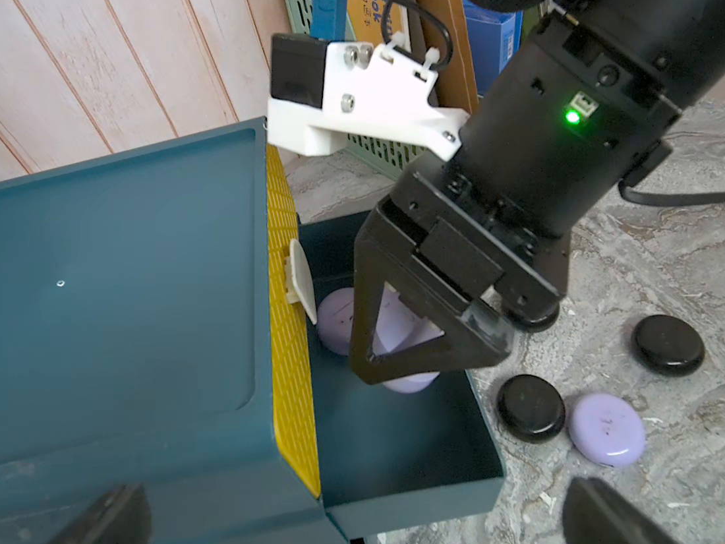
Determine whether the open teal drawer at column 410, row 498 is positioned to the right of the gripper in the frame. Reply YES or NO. YES.
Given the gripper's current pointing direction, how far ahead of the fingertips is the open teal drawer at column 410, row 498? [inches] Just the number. 3
